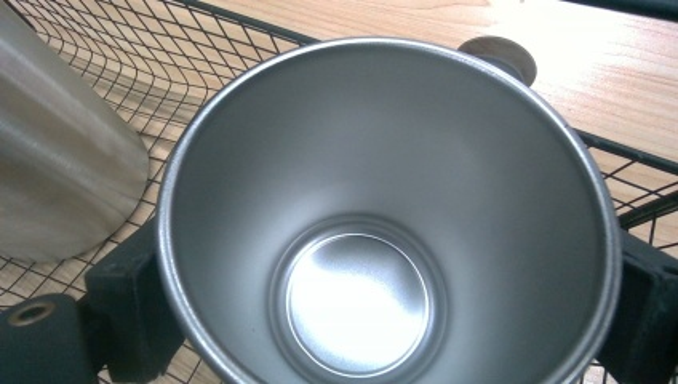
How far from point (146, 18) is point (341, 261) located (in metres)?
0.24

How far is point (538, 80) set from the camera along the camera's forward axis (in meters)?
0.21

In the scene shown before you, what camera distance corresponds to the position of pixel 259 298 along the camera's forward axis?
10.1 centimetres

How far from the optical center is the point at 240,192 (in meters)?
0.09

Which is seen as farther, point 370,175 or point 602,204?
point 370,175

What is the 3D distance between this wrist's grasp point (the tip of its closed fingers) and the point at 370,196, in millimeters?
8

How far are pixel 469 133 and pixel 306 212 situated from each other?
0.06 m

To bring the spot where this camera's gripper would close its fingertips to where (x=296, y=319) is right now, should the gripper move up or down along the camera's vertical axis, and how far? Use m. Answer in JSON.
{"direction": "down", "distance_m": 0.035}

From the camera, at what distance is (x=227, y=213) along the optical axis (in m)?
0.09

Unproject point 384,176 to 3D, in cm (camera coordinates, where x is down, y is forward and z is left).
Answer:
(-0.5, 11.0, -1.5)

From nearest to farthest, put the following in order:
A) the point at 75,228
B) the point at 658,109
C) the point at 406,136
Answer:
the point at 406,136 < the point at 75,228 < the point at 658,109

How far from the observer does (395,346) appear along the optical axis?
0.11 metres

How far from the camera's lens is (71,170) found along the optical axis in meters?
0.14

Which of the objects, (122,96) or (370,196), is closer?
(370,196)

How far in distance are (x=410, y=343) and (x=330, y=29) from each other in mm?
203

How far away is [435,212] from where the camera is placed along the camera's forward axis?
0.354 ft

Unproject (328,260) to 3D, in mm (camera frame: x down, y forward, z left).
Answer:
(25, 126, 4)

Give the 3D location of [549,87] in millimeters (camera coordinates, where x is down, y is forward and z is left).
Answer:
(-62, 205, -125)

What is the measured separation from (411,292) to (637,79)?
0.20m

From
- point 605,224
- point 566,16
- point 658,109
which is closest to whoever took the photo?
point 605,224

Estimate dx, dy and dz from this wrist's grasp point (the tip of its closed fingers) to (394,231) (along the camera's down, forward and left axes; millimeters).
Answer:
(8, 12, -11)

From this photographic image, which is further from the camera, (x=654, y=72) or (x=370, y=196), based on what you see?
(x=654, y=72)

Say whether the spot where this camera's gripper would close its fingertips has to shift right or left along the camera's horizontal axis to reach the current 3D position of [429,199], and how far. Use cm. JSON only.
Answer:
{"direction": "right", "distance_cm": 1.9}

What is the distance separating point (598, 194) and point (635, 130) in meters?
0.17

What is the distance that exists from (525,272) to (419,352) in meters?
0.04

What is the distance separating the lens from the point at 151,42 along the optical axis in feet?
0.79

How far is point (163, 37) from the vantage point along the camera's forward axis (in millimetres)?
241
